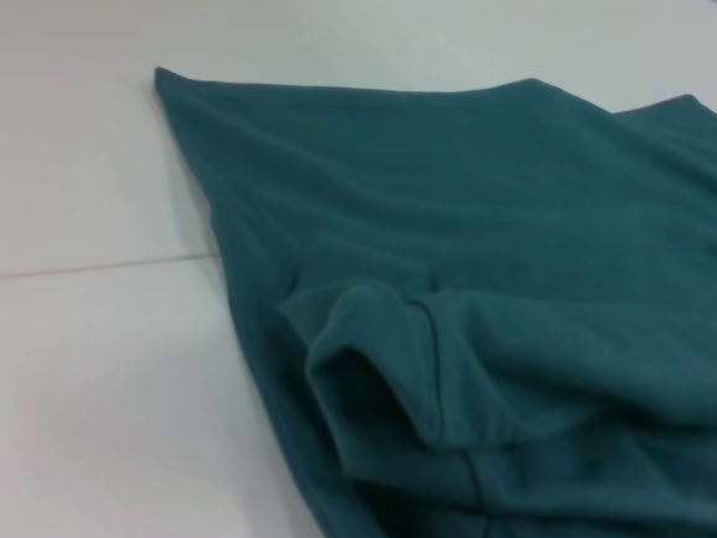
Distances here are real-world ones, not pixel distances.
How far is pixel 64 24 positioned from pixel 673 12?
0.64 m

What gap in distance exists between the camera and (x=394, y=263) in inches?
13.75

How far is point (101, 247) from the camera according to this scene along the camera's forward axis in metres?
0.32

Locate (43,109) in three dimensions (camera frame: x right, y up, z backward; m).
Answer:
(-0.167, 0.085, -0.402)

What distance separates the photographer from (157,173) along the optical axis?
375 millimetres

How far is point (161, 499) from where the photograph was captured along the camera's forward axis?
0.23m

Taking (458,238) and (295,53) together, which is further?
(295,53)

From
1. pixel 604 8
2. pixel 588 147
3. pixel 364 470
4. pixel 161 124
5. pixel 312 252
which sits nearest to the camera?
pixel 364 470

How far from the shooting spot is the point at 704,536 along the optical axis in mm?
274

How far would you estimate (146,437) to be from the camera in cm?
25.0

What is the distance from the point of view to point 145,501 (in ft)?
0.76

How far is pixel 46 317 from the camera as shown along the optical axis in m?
0.28

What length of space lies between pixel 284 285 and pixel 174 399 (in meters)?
0.07

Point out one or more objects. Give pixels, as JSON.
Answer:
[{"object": "rolled sleeve", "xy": [391, 370]}]

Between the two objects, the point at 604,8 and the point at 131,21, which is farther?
the point at 604,8

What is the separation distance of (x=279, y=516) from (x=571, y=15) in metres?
0.64

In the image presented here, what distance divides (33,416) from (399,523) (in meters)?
0.12

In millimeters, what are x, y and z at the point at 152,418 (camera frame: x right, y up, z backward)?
(-70, -51, -256)
